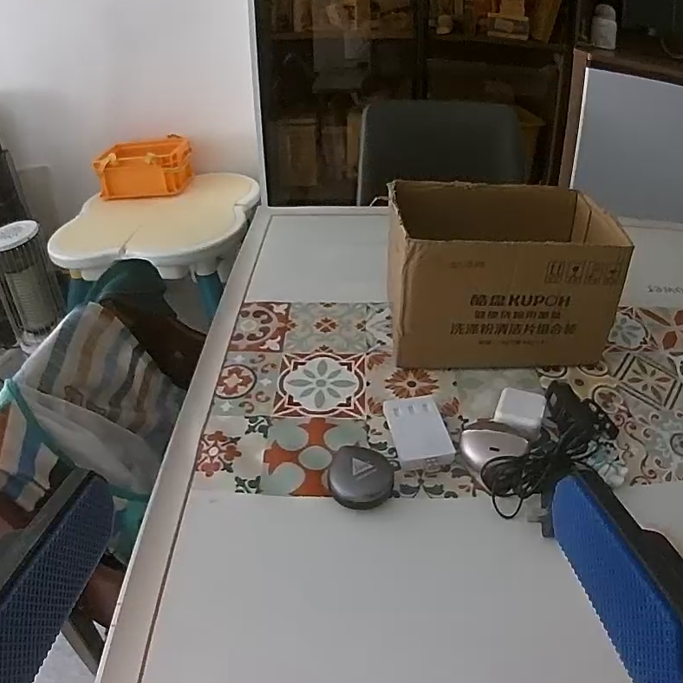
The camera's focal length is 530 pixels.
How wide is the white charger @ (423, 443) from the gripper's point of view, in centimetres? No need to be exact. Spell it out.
Five centimetres.

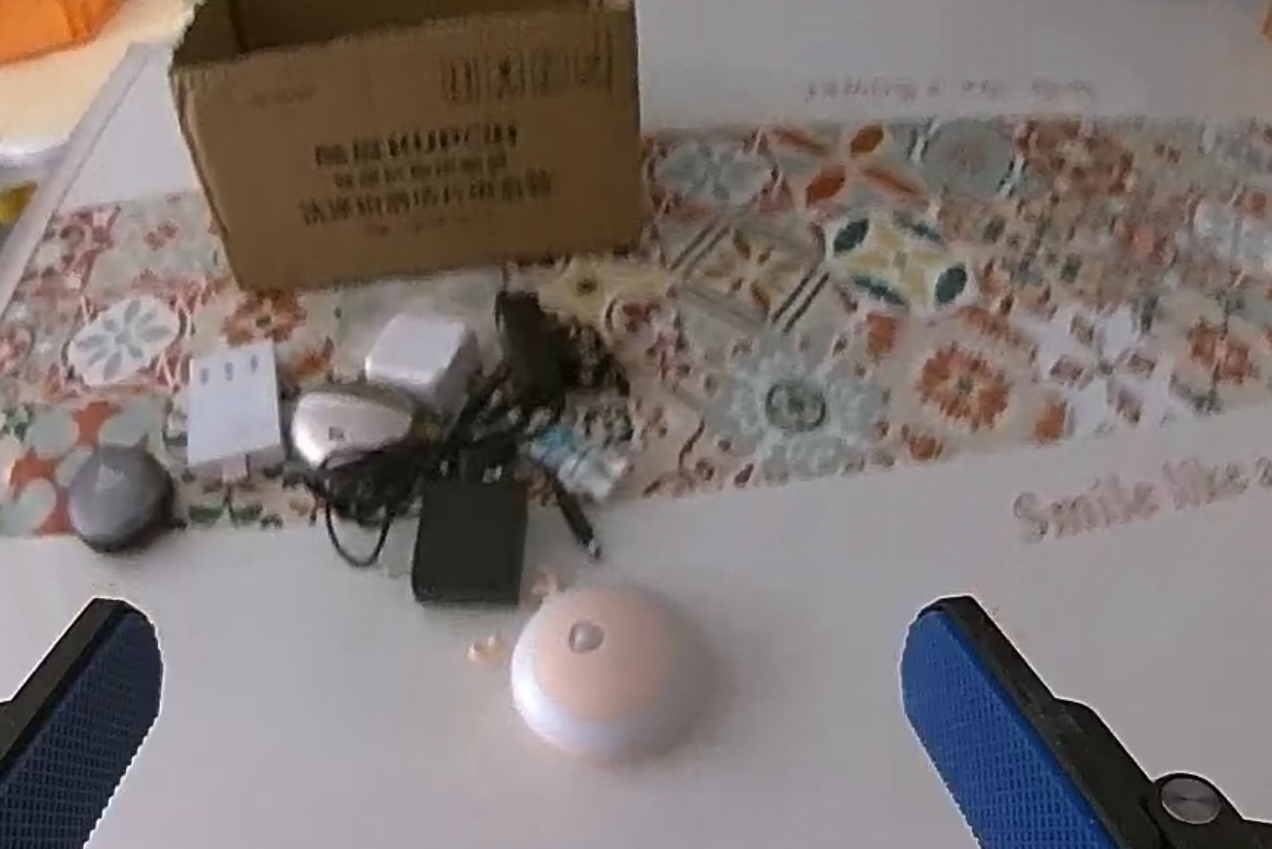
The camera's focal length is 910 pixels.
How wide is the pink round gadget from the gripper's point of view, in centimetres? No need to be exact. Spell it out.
Seven centimetres.

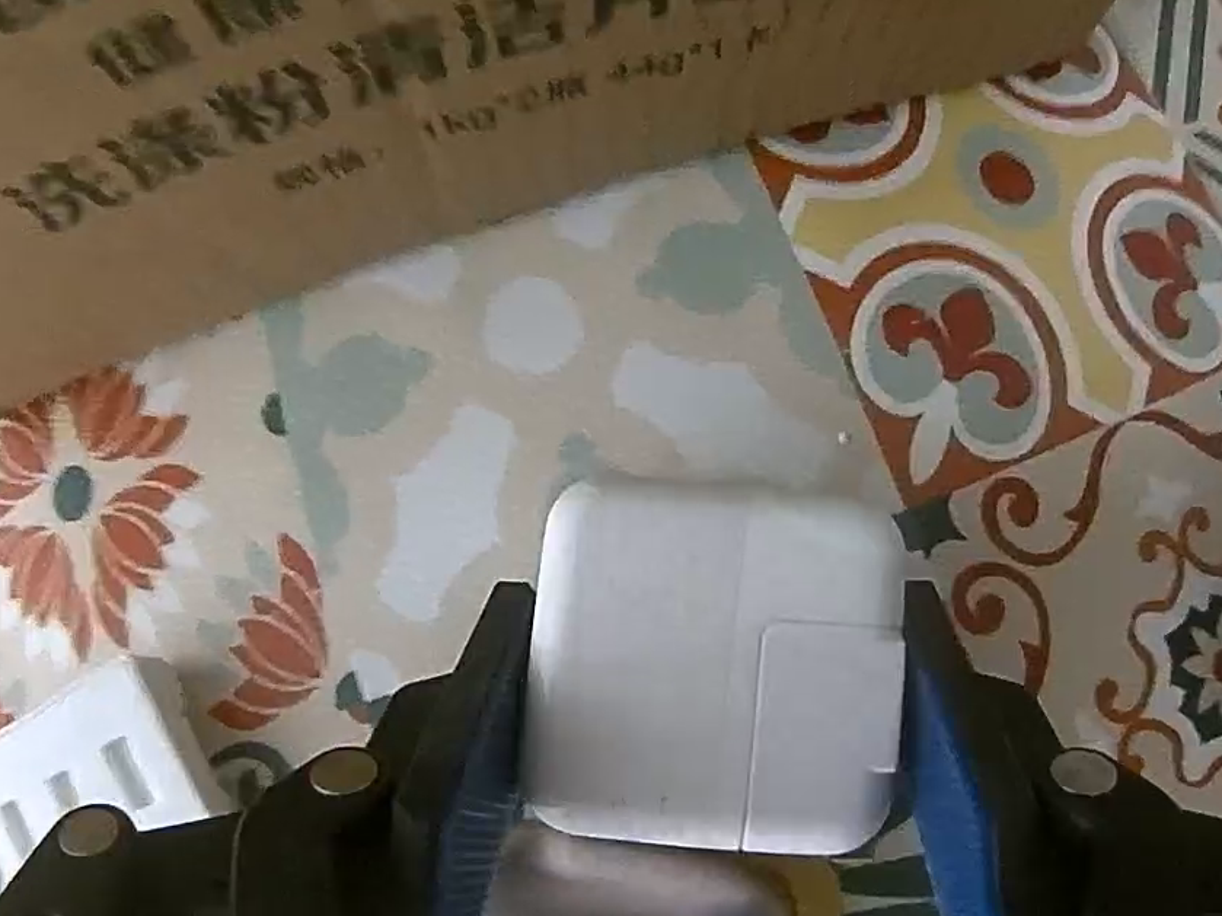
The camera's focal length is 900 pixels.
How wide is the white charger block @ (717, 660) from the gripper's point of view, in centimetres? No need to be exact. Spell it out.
Four centimetres.

